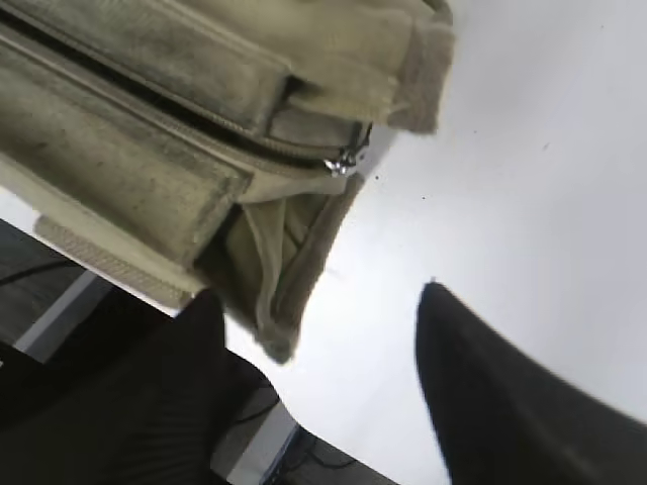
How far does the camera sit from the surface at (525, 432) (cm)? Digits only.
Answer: 6.4
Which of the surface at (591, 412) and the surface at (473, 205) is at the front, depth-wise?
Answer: surface at (591, 412)
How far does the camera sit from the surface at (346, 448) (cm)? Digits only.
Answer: 35.3
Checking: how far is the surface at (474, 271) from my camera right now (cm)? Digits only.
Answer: 29.7
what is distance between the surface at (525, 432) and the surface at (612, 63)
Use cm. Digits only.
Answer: 24.6
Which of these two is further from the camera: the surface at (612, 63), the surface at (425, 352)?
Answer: surface at (612, 63)
